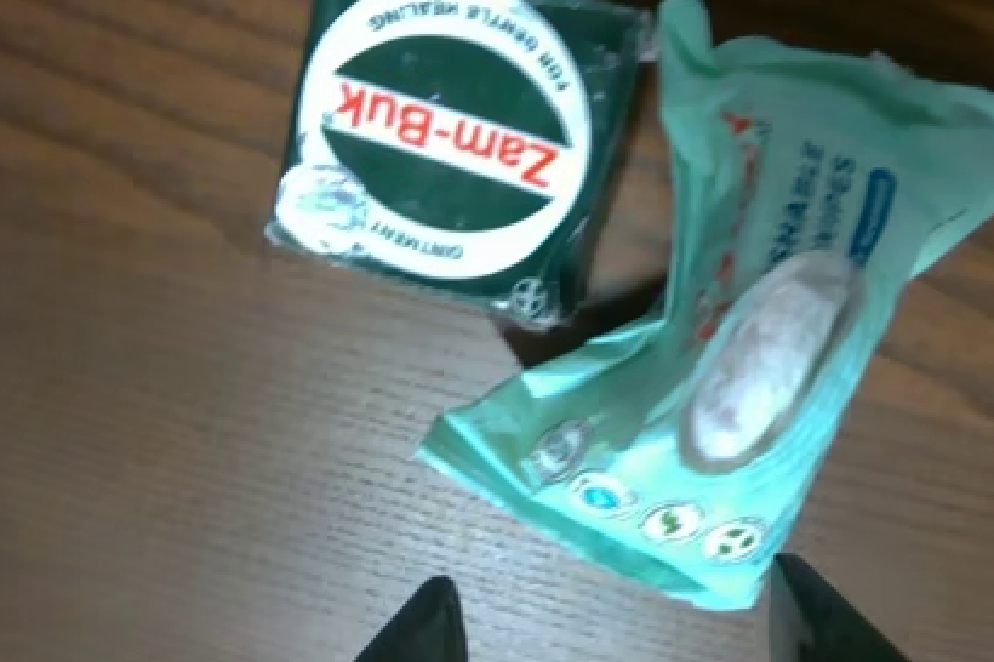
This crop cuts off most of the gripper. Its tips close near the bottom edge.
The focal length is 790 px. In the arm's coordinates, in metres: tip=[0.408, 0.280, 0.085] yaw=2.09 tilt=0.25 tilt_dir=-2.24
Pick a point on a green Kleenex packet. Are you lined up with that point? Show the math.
Green Kleenex packet: at (650, 444)
Where the gripper would land: (619, 478)
Error right in the image ≈ 0.006 m
Error up in the image ≈ 0.007 m
Image right, in the arm's axes = (cos(yaw), sin(yaw)) = (cos(2.09), sin(2.09)) = (-0.496, 0.868)
Image up, in the arm's axes = (-sin(yaw), cos(yaw)) = (-0.868, -0.496)
Move = error right · image right + error up · image up = 0.006 · (-0.496, 0.868) + 0.007 · (-0.868, -0.496) = (-0.009, 0.002) m
Target = tip + move = (0.408, 0.280) + (-0.009, 0.002) = (0.399, 0.282) m
Distance to move = √((-0.009)² + 0.002²) = 0.009 m
Lined up (within 0.02 m)? 0.009 < 0.02, so yes
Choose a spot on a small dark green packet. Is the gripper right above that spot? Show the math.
Small dark green packet: at (466, 81)
Where the gripper would land: (619, 478)
Error right in the image ≈ -0.029 m
Error up in the image ≈ 0.072 m
Image right, in the arm's axes = (cos(yaw), sin(yaw)) = (cos(2.09), sin(2.09)) = (-0.496, 0.868)
Image up, in the arm's axes = (-sin(yaw), cos(yaw)) = (-0.868, -0.496)
Move = error right · image right + error up · image up = -0.029 · (-0.496, 0.868) + 0.072 · (-0.868, -0.496) = (-0.048, -0.061) m
Target = tip + move = (0.408, 0.280) + (-0.048, -0.061) = (0.360, 0.219) m
Distance to move = √((-0.048)² + (-0.061)²) = 0.078 m
Lined up (within 0.02 m)? 0.078 ≥ 0.02, so no
